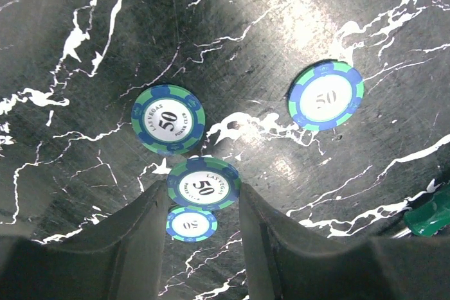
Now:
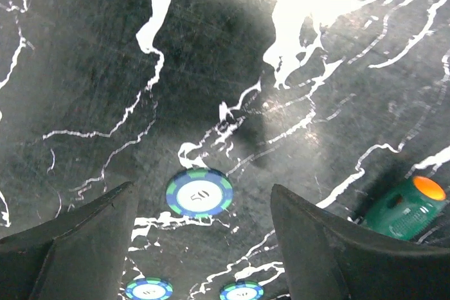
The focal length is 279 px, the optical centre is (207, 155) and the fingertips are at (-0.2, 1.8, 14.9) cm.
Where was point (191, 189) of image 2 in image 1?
[323, 86]
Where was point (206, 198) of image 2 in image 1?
[330, 104]
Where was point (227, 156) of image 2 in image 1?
[378, 55]
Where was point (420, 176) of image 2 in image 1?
out of view
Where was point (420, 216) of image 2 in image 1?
out of view
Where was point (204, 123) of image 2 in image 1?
[382, 7]
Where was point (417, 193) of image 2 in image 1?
out of view
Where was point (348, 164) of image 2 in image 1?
out of view
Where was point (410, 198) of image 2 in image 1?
out of view
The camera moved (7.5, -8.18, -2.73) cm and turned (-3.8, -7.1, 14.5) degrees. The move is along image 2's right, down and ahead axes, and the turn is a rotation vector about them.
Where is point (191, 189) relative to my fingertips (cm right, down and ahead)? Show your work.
Match in image 1: (323, 86)
Lens distortion: small
Without the rotation = (323, 86) rotated by (3.8, 7.1, -14.5) degrees = (343, 28)
Disparity in y = 28 - 189 = -161 px
Pixels from centre = 28 - 155 = -127 px
Depth = (focal length * move down - pixels from centre * move ahead) / disparity = (279 * (-8.18) - (-127) * (-2.73)) / (-161) = (-2282.22 - 346.71) / (-161) = -2628.93 / (-161) = 16.3 cm
Right of the camera = (x - centre x) * depth / focal length = (191 - 207) * 16.3 / 279 = -0.9 cm
Down from the camera = (y - centre y) * depth / focal length = (189 - 155) * 16.3 / 279 = 2.0 cm
From the fingertips = (right, down, depth) - fingertips = (-0.9, 2.0, 16.3) - (-0.2, 1.8, 14.9) = (-0.7, 0.2, 1.4) cm
Between the fingers? maybe
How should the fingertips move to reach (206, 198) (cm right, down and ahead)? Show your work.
Match in image 1: (330, 104)
Lens distortion: small
Without the rotation = (330, 104) rotated by (3.8, 7.1, -14.5) degrees = (355, 45)
Disparity in y = 45 - 198 = -153 px
Pixels from centre = 45 - 155 = -110 px
Depth = (focal length * move down - pixels from centre * move ahead) / disparity = (279 * (-8.18) - (-110) * (-2.73)) / (-153) = (-2282.22 - 300.3) / (-153) = -2582.52 / (-153) = 16.9 cm
Right of the camera = (x - centre x) * depth / focal length = (206 - 207) * 16.9 / 279 = -0.1 cm
Down from the camera = (y - centre y) * depth / focal length = (198 - 155) * 16.9 / 279 = 2.6 cm
From the fingertips = (right, down, depth) - fingertips = (-0.1, 2.6, 16.9) - (-0.2, 1.8, 14.9) = (0.1, 0.8, 2.0) cm
Between the fingers? no
